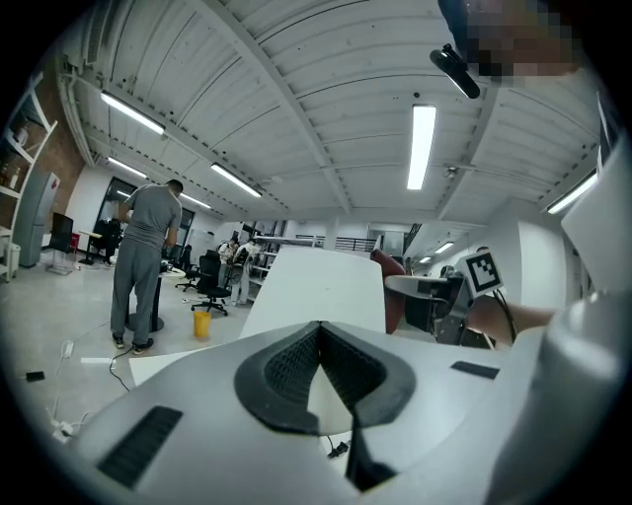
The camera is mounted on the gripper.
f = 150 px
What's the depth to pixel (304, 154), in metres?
Approx. 2.129 metres

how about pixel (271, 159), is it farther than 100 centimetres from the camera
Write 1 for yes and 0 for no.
1

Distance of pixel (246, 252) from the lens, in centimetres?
Approx. 316.0 centimetres

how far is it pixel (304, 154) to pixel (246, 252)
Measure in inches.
Approx. 91.8 inches

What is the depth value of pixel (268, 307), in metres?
Approx. 0.145 metres

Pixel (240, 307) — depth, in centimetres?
Approx. 306.8 centimetres

